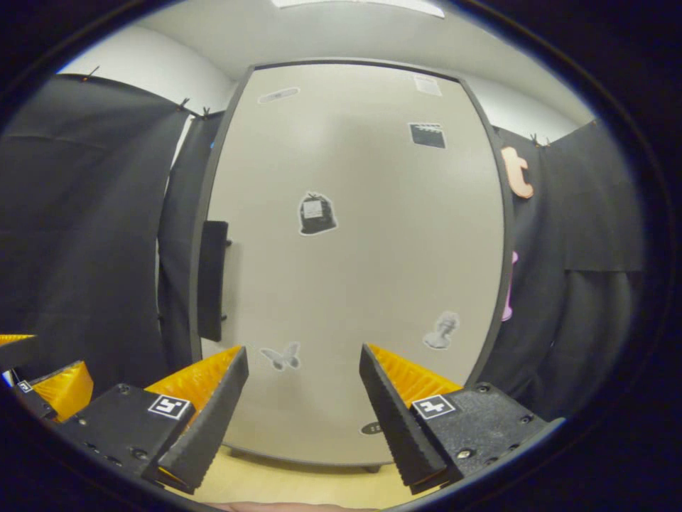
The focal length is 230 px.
Question: Is point (x=111, y=252) less than 190 millimetres out from the lens?
A) No
B) Yes
Answer: A

Question: Let me know the depth of point (x=347, y=157).
A) 305 millimetres
B) 217 millimetres
Answer: B

Question: Which of point (x=300, y=184) and point (x=112, y=243) is at the front, depth-wise?
A) point (x=300, y=184)
B) point (x=112, y=243)
Answer: A

Question: How far away does point (x=256, y=139) sit from the point where this was shot?
A) 130 millimetres
B) 216 millimetres
Answer: B

Question: distance from camera to point (x=360, y=242)?
A) 149 millimetres
B) 218 millimetres
Answer: B

Question: Between point (x=300, y=184) and point (x=360, y=242), what's the distance?
A) 85 millimetres
B) 182 millimetres
Answer: A

Question: How far does point (x=297, y=144) lie from the point of view of this shot?
A) 217 millimetres
B) 366 millimetres
Answer: A

